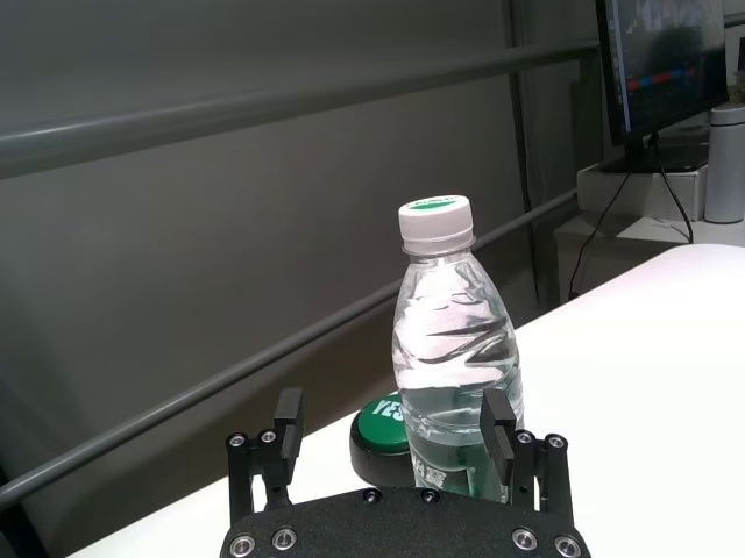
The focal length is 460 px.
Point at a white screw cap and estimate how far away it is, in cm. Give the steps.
Position in the image: (435, 226)
Opposite edges: (400, 231), (471, 219)
Apparent size = sqrt((471 - 400)**2 + (231 - 219)**2) = 72 px
True size ~ 3.1 cm
Distance from the camera = focal length * true size / apparent size = 460 * 3.1 / 72 = 19.8 cm
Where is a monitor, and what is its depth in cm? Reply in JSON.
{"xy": [660, 45], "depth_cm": 89.7}
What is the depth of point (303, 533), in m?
0.098
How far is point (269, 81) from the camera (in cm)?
82.1
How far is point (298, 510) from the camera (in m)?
0.103
